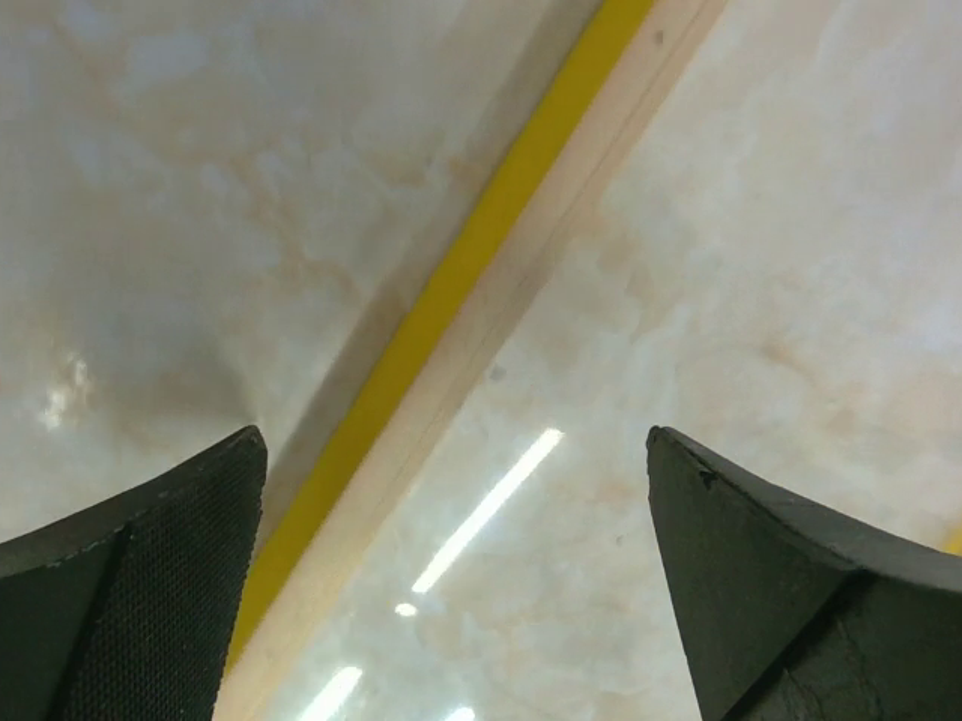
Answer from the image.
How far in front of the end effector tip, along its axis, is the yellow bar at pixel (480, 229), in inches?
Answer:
1.7
